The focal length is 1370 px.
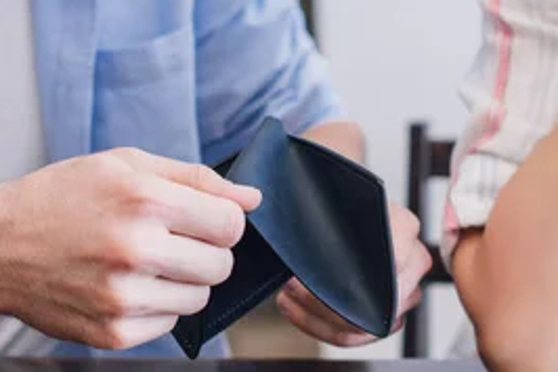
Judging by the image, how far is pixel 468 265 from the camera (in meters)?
1.18

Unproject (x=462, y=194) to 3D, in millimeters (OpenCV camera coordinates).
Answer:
(162, 7, 1203)

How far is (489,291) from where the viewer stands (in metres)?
1.14

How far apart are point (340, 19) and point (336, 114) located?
1.20m

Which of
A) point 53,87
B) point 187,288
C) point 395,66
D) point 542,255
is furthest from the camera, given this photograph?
point 395,66

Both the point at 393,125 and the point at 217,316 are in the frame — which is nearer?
the point at 217,316

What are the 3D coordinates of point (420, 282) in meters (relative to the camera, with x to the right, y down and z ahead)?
(0.14, 0.09, 1.31)

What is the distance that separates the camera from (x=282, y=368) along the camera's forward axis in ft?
3.66

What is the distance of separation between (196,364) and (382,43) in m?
1.63

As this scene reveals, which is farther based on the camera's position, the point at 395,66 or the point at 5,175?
the point at 395,66

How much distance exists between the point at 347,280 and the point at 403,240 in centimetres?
19

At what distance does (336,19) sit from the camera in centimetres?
268

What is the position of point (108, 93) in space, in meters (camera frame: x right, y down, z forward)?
(-0.18, -0.09, 1.44)

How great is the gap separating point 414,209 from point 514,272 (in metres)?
0.42

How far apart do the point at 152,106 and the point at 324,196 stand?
0.48m

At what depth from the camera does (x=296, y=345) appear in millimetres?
2761

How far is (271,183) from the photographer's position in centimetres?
97

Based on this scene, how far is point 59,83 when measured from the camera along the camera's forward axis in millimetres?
1395

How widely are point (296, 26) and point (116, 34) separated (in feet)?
0.70

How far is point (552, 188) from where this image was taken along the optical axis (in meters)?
1.13

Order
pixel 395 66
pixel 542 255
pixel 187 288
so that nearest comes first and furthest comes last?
pixel 187 288
pixel 542 255
pixel 395 66

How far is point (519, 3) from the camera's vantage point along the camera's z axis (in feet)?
4.15
